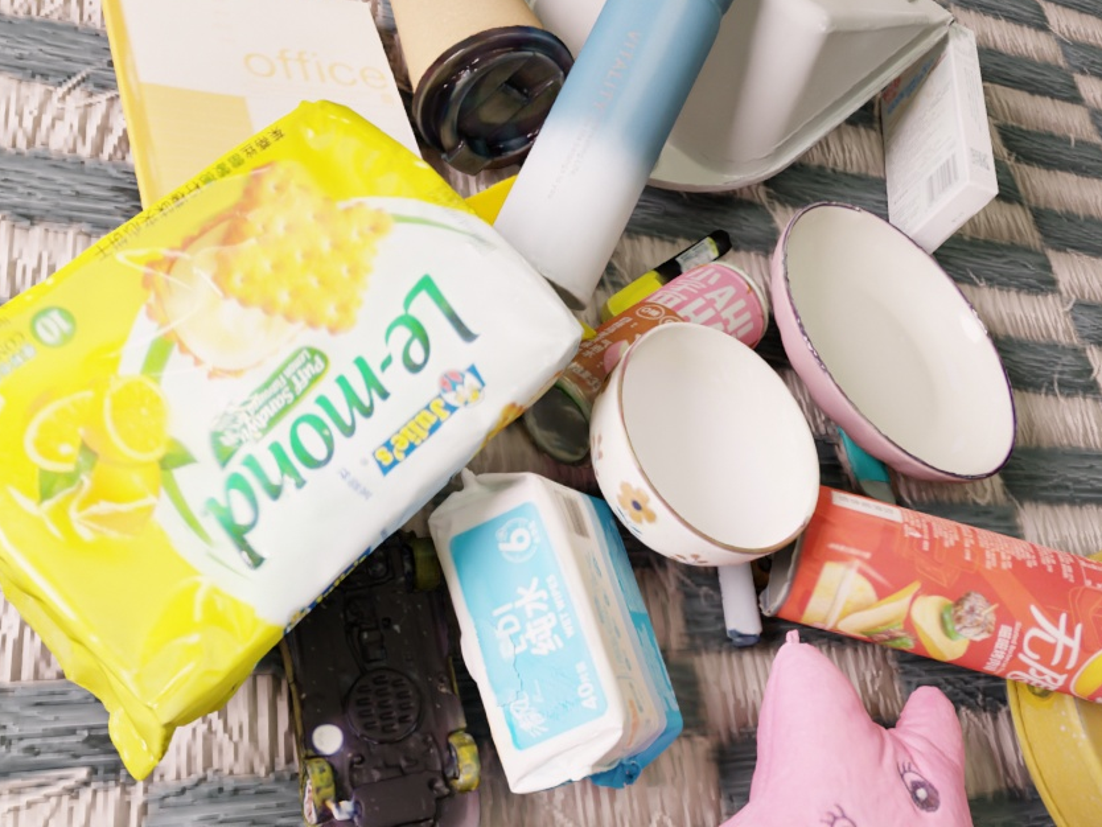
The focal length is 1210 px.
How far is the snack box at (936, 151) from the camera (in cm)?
83.6
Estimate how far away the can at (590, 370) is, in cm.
63.8
